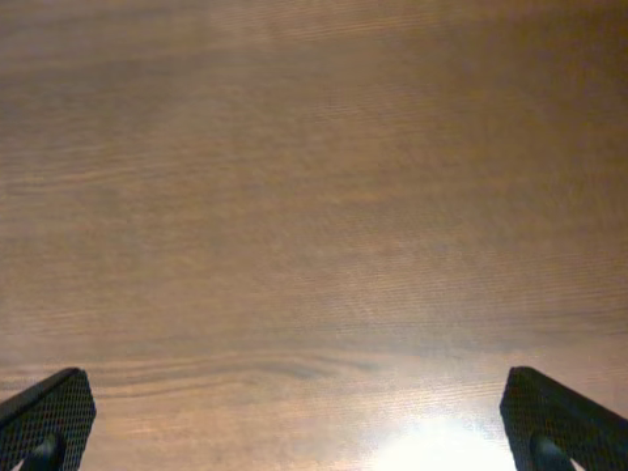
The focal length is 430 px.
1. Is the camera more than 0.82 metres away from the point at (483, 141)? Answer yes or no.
No
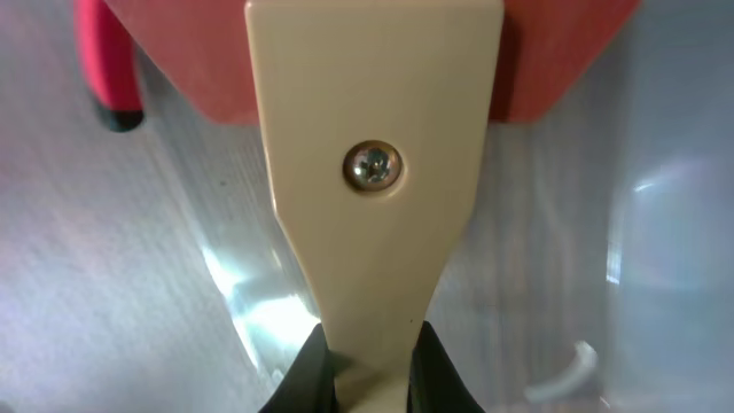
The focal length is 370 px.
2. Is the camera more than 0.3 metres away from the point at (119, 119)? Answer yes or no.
No
